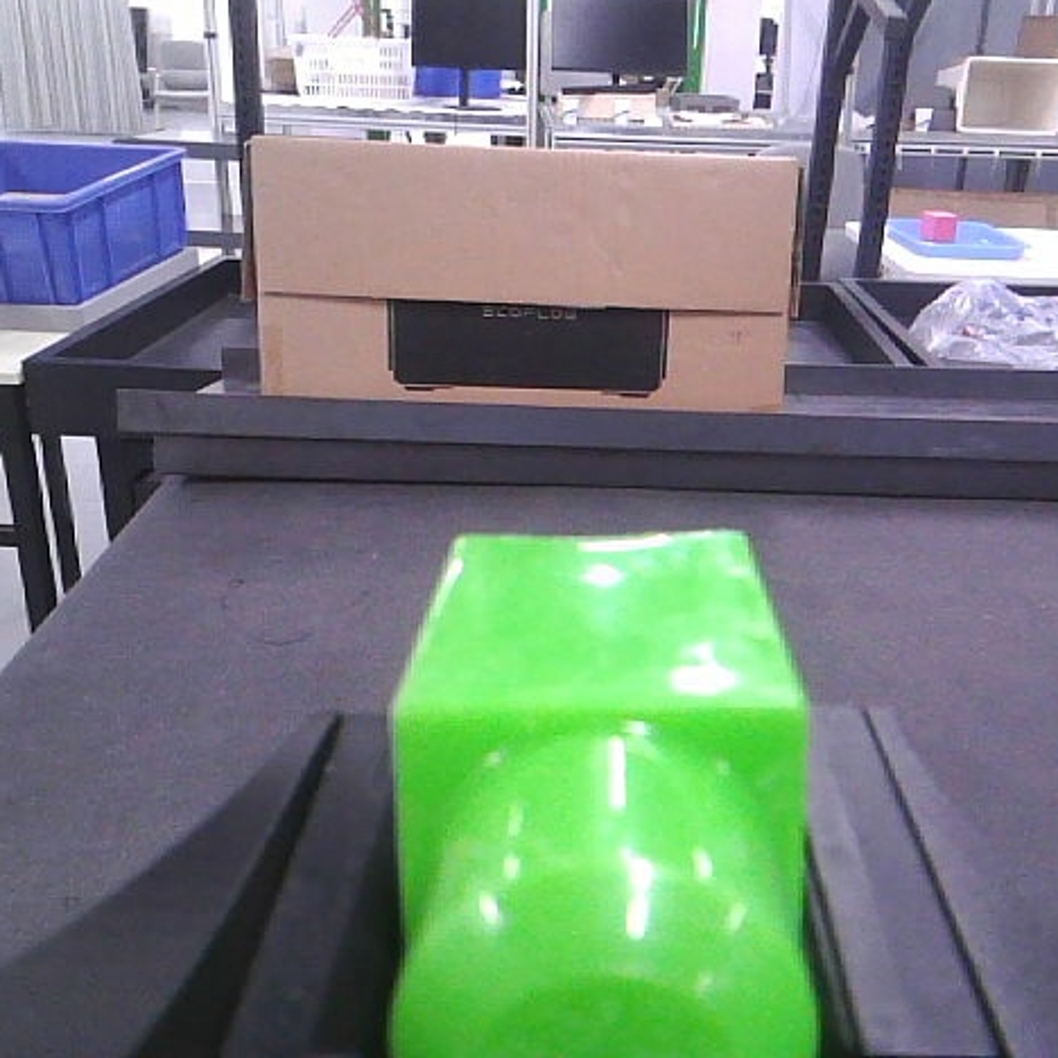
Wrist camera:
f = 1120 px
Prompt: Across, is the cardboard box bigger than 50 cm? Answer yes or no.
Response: no

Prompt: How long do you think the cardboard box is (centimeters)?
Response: 44.7

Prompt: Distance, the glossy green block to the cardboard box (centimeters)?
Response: 86.4

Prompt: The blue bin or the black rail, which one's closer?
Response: black rail

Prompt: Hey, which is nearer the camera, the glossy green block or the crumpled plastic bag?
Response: glossy green block

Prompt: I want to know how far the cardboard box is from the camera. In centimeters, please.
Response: 94.0

